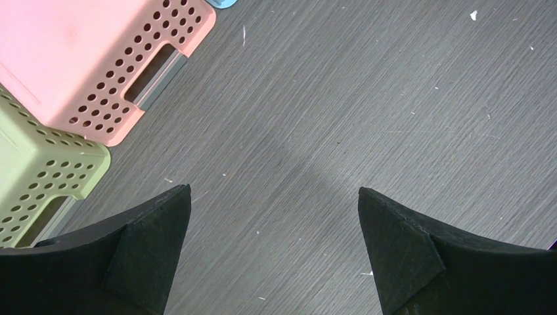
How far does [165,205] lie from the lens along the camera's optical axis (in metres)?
0.116

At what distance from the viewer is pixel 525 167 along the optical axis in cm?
27.0

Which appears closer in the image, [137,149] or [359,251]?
[359,251]

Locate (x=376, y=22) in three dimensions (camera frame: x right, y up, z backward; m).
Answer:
(0.105, 0.146, -0.301)

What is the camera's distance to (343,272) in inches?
11.38

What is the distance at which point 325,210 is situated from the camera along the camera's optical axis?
11.64 inches

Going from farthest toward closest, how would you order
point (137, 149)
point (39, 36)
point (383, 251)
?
point (137, 149) > point (39, 36) > point (383, 251)

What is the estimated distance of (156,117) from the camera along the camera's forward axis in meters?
0.332

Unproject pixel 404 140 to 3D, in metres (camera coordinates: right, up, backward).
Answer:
(0.129, 0.019, -0.288)

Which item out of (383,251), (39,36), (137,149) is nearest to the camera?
(383,251)

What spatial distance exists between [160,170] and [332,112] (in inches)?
8.06

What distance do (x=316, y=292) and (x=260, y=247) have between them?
0.240 ft

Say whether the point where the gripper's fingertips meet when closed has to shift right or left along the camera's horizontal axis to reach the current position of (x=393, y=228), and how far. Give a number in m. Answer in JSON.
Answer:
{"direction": "right", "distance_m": 0.045}

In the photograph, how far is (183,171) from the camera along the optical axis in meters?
0.323

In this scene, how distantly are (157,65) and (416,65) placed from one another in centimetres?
27.8

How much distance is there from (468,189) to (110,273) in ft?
1.004

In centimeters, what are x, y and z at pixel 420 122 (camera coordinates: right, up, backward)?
(14.4, 3.8, -28.7)

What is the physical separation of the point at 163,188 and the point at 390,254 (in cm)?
28.0

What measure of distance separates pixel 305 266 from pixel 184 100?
22.8 cm

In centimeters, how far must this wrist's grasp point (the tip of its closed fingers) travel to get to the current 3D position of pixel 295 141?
16.2

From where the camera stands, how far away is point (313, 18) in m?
0.312

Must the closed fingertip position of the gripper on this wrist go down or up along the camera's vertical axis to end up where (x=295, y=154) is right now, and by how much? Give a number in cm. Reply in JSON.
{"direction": "up", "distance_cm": 2.3}

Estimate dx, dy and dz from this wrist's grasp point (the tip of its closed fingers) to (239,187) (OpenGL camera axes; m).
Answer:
(-0.040, -0.013, -0.162)

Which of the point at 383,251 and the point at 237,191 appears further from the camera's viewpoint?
the point at 237,191

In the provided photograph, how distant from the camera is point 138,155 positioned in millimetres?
333

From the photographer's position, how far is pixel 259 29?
320 millimetres

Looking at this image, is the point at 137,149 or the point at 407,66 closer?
the point at 407,66
